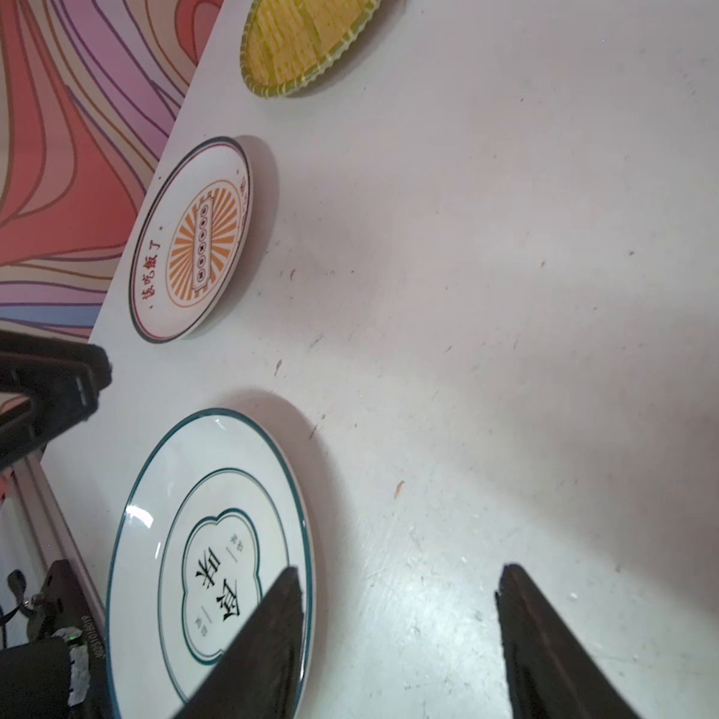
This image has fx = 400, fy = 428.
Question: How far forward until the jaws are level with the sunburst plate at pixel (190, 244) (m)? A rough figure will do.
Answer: 0.31

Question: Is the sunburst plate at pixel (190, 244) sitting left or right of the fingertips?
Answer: left

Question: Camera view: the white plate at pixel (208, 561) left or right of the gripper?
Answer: left

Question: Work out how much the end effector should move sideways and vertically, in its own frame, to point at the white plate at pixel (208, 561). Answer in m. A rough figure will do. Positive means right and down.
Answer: (-0.13, 0.14)

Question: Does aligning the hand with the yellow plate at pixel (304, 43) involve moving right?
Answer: no

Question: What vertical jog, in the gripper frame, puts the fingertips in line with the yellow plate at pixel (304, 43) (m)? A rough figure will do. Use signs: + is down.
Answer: -0.16

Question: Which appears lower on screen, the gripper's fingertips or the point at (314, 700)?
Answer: the point at (314, 700)

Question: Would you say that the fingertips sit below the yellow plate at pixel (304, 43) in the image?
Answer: yes

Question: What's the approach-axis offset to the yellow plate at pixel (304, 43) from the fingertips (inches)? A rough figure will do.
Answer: 13

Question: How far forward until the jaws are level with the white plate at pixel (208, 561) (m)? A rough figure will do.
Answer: 0.12

